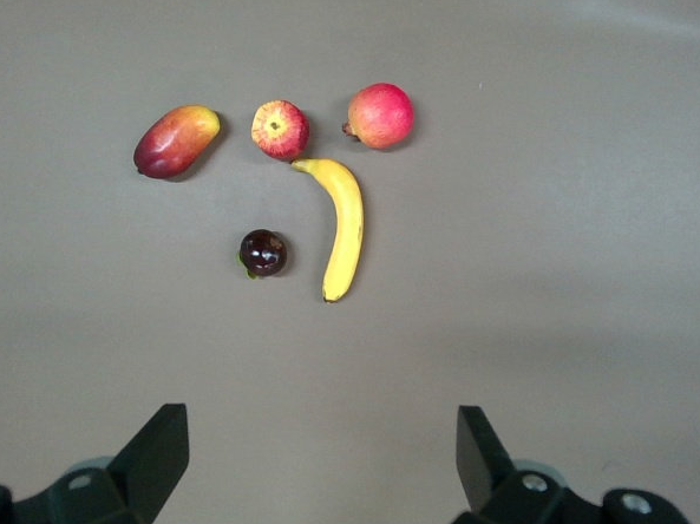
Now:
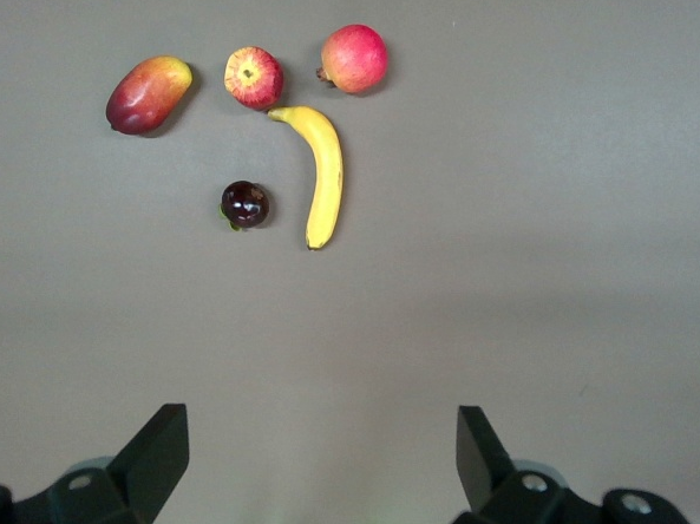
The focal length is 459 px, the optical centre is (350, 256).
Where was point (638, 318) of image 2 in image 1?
[665, 391]
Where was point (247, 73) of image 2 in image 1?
[274, 126]
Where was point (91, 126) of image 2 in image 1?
[118, 169]
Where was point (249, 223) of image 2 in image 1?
[266, 272]
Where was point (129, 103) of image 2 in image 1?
[156, 148]
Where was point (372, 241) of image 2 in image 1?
[389, 296]
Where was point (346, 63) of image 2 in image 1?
[372, 120]
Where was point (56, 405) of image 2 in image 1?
[55, 446]
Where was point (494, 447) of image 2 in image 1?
on the gripper
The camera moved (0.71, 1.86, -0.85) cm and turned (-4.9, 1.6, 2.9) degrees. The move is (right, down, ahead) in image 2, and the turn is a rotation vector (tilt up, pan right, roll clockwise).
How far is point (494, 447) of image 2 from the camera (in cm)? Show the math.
Same point in image 1: it moves with the camera, so can't triangulate
Depth by eye ≈ 12.1 cm
